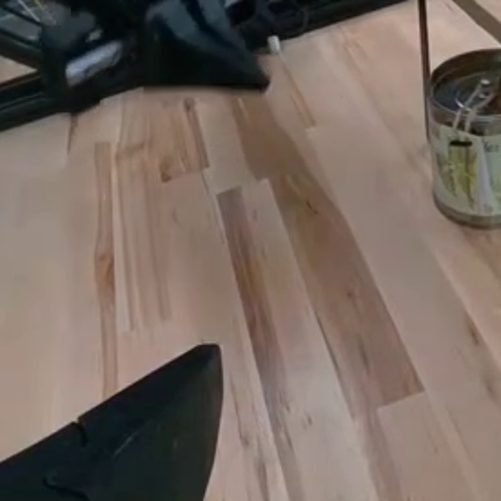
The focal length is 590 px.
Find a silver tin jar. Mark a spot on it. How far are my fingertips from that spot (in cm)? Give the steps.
Where the fingertips would meet: at (384, 366), depth ~ 10.9 cm
Silver tin jar: at (489, 104), depth ~ 35.0 cm
Ahead = object depth - fingertip depth = 35.0 - 10.9 = 24.1 cm
Right of the fingertips ~ 8.6 cm
Down from the fingertips ~ -11.5 cm
Total distance = sqrt(ahead**2 + right**2 + down**2) = sqrt(24.1**2 + 8.6**2 + (-11.5)**2) = 28.1 cm
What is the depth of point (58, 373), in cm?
39.4
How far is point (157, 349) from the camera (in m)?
0.392
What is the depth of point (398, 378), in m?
0.343
